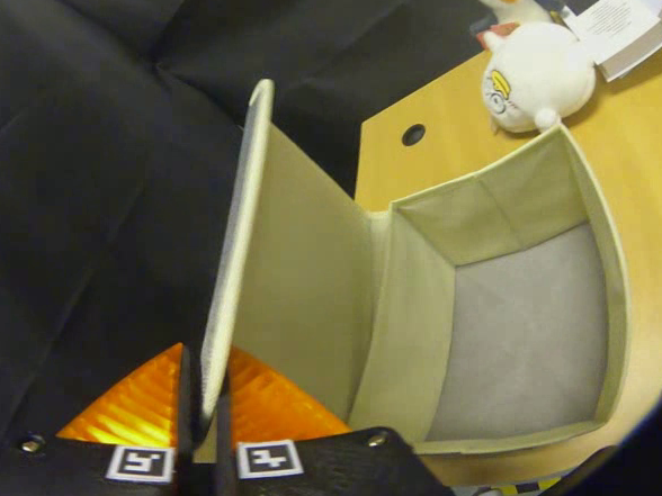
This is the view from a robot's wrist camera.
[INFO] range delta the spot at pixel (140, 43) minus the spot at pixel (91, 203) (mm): 119
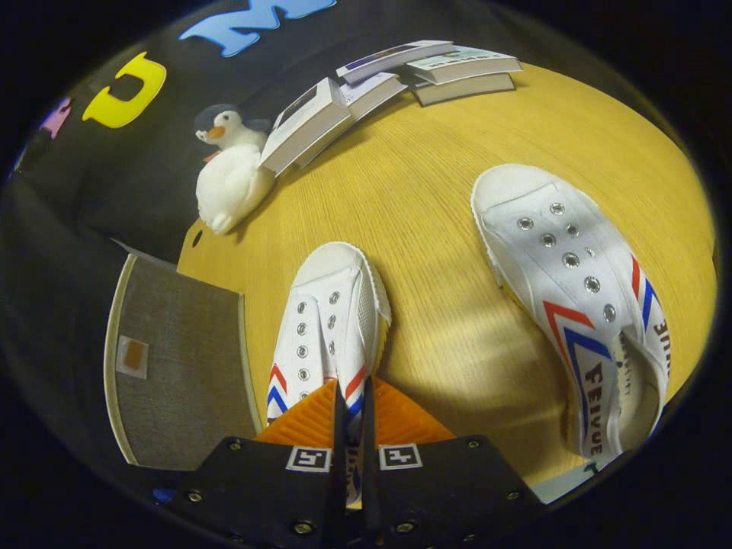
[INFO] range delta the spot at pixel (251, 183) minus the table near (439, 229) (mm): 141
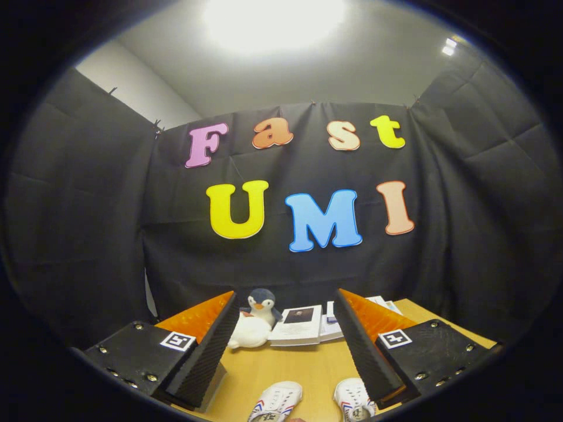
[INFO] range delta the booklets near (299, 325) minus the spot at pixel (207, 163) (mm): -496
